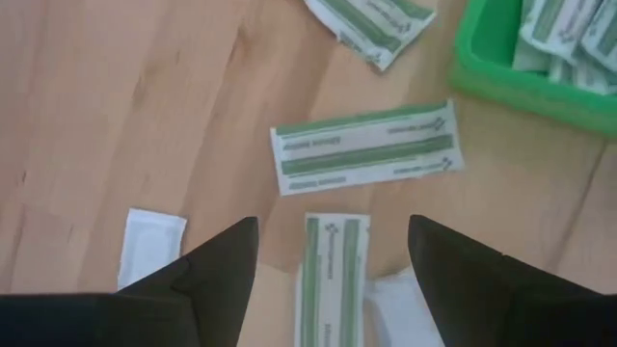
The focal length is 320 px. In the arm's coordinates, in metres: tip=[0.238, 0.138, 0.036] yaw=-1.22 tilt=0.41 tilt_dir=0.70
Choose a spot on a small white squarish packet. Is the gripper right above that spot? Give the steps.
Small white squarish packet: pixel (557, 19)
Spot straight below the gripper: (342, 214)
Gap right in the image ≈ 0.087 m
Gap up in the image ≈ 0.082 m
Image right, in the arm's axes = (cos(yaw), sin(yaw)) = (cos(-1.22), sin(-1.22)) = (0.344, -0.939)
Image up, in the arm's axes = (-sin(yaw), cos(yaw)) = (0.939, 0.344)
Move = gap right * image right + gap up * image up = 0.087 * (0.344, -0.939) + 0.082 * (0.939, 0.344) = (0.107, -0.053) m
Goal = tip + move = (0.238, 0.138) + (0.107, -0.053) = (0.345, 0.085) m
Length of the move = sqrt(0.107^2 + (-0.053)^2) = 0.119 m
Lined up (within 0.02 m)? 0.119 >= 0.02, so no
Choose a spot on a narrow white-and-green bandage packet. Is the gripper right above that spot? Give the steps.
Narrow white-and-green bandage packet: pixel (390, 145)
Spot straight below the gripper: (342, 214)
Gap right in the image ≈ 0.023 m
Gap up in the image ≈ 0.034 m
Image right, in the arm's axes = (cos(yaw), sin(yaw)) = (cos(-1.22), sin(-1.22)) = (0.344, -0.939)
Image up, in the arm's axes = (-sin(yaw), cos(yaw)) = (0.939, 0.344)
Move = gap right * image right + gap up * image up = 0.023 * (0.344, -0.939) + 0.034 * (0.939, 0.344) = (0.040, -0.010) m
Goal = tip + move = (0.238, 0.138) + (0.040, -0.010) = (0.278, 0.128) m
Length of the move = sqrt(0.040^2 + (-0.010)^2) = 0.041 m
Lined up (within 0.02 m)? 0.041 >= 0.02, so no
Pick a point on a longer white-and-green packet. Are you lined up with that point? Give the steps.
Longer white-and-green packet: pixel (376, 25)
Spot straight below the gripper: (342, 214)
Gap right in the image ≈ 0.017 m
Gap up in the image ≈ 0.092 m
Image right, in the arm's axes = (cos(yaw), sin(yaw)) = (cos(-1.22), sin(-1.22)) = (0.344, -0.939)
Image up, in the arm's axes = (-sin(yaw), cos(yaw)) = (0.939, 0.344)
Move = gap right * image right + gap up * image up = 0.017 * (0.344, -0.939) + 0.092 * (0.939, 0.344) = (0.092, 0.016) m
Goal = tip + move = (0.238, 0.138) + (0.092, 0.016) = (0.330, 0.154) m
Length of the move = sqrt(0.092^2 + 0.016^2) = 0.093 m
Lined up (within 0.02 m)? 0.093 >= 0.02, so no
